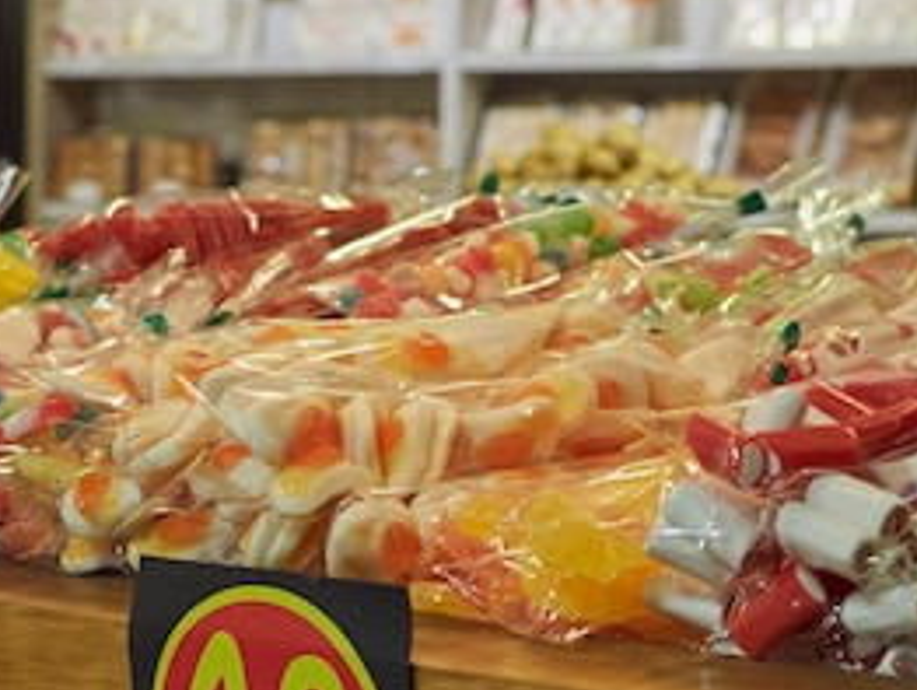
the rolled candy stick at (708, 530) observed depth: 190 cm
